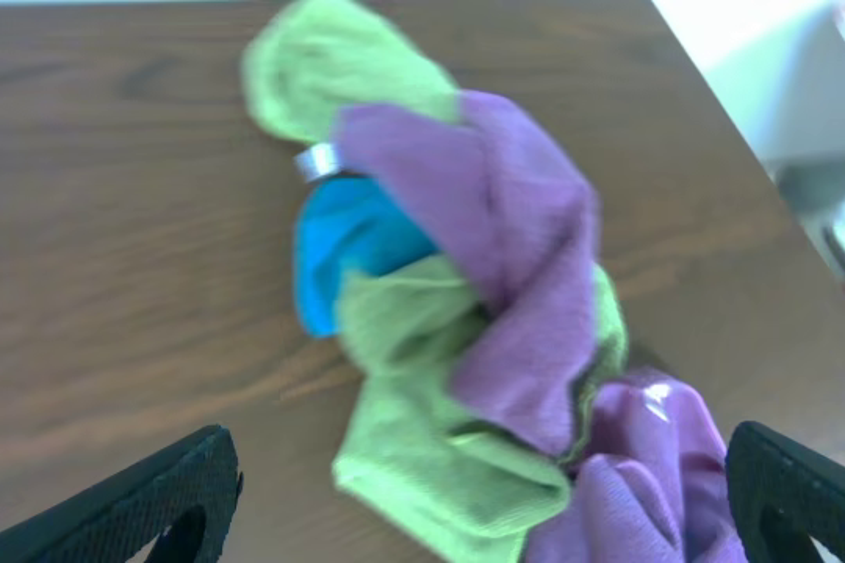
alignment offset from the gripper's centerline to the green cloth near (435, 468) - 2.3 centimetres left; 14.9 centimetres down
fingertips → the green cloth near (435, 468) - 21.2 centimetres
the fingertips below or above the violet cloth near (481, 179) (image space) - below
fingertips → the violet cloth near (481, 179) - 24.4 centimetres
